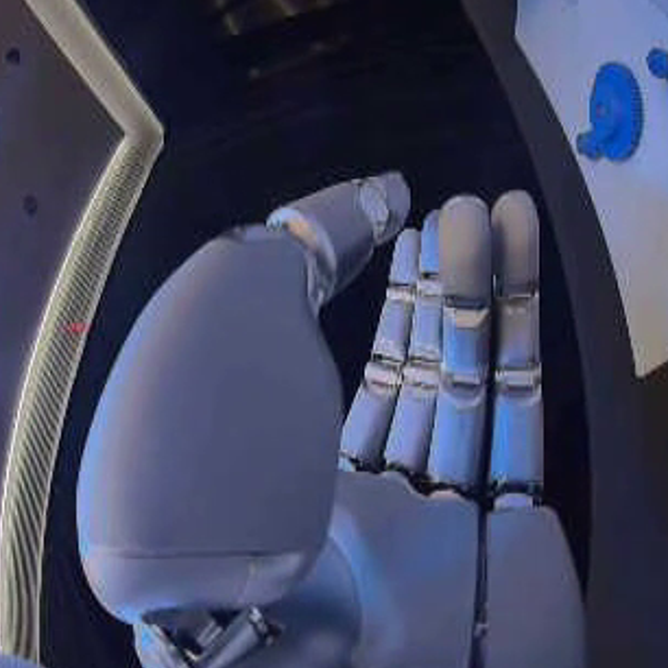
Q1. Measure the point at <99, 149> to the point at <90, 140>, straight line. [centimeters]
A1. 5.9 cm

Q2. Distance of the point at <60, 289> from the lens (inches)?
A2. 35.0 in

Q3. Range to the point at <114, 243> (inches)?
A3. 42.8 in

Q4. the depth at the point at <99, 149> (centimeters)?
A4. 105.9 cm

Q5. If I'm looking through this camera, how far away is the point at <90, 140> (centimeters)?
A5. 100.6 cm

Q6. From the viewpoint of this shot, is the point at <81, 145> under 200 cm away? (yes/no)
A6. yes

